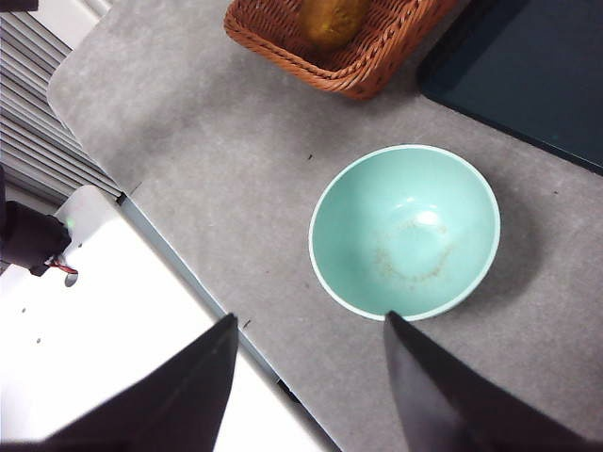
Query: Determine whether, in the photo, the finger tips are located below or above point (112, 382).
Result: Above
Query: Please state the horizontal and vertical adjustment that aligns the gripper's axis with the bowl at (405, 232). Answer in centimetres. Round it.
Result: Right by 7 cm / down by 5 cm
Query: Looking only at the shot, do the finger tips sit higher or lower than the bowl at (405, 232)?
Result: Lower
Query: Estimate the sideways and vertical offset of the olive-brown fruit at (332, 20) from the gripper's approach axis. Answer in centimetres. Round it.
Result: Right by 2 cm / up by 10 cm
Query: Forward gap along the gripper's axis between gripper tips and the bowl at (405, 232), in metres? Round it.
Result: 0.19 m
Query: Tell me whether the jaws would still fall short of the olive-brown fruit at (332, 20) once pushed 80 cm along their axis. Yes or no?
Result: No
